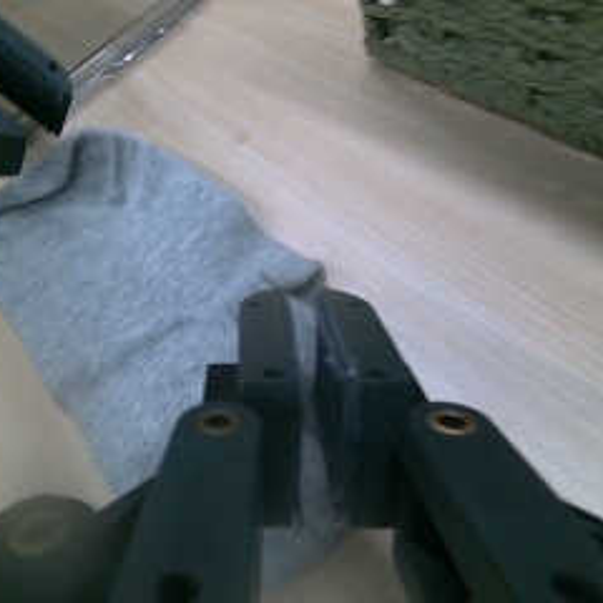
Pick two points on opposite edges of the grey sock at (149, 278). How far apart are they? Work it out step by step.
True size ≈ 7.5 cm
Endpoints: (34, 359), (244, 212)
Size in the image = sqrt((244 - 34)^2 + (359 - 212)^2) = 256 px
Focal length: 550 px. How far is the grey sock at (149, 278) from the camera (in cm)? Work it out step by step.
Depth = focal length * true size / size in the image = 550 * 7.5 / 256 = 16.1 cm
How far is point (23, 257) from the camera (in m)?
0.179
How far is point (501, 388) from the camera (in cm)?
12.2
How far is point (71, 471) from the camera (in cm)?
14.3
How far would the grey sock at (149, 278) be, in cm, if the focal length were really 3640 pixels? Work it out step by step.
Depth = focal length * true size / size in the image = 3640 * 7.5 / 256 = 106.6 cm
